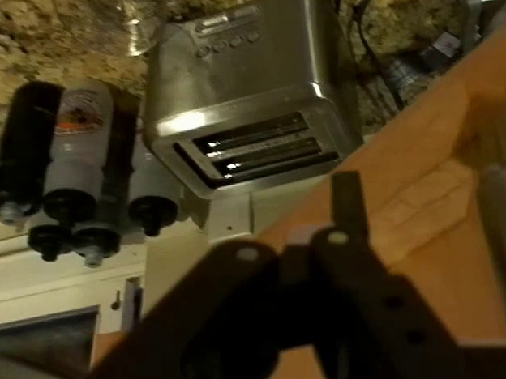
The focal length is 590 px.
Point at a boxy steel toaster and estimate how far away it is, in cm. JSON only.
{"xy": [251, 91], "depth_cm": 71.3}
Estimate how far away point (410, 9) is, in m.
0.860
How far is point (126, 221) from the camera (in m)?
0.863
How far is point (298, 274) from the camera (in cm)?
12.0
